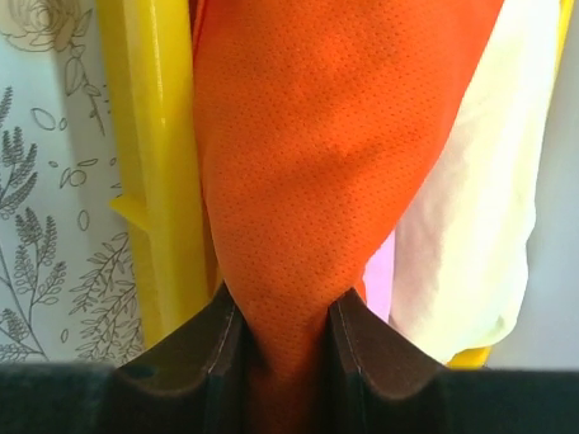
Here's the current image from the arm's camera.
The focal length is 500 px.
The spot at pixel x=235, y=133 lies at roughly 111 mm from the camera.
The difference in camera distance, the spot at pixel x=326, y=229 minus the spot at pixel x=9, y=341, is -75 mm.
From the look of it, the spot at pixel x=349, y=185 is 106 mm from the camera.
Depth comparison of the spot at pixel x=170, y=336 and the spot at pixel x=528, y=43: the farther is the spot at pixel x=528, y=43.
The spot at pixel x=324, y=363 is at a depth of 78 mm.
